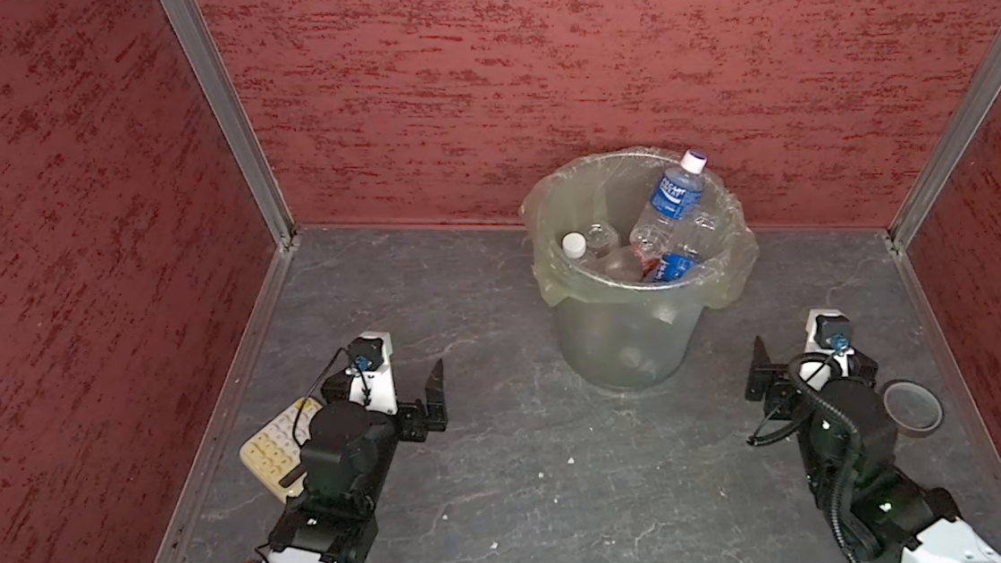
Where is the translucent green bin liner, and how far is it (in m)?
(630, 222), 0.970 m
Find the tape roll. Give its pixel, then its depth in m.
(911, 407), 1.003 m
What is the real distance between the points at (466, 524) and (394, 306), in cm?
41.3
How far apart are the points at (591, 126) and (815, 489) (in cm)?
67.8
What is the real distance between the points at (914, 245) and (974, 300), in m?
0.210
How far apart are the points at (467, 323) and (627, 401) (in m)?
0.303
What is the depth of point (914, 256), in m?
1.254
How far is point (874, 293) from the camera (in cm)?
114.5
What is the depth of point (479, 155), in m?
1.134
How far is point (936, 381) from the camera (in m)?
1.042
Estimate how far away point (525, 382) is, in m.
1.032
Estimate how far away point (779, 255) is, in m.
1.208
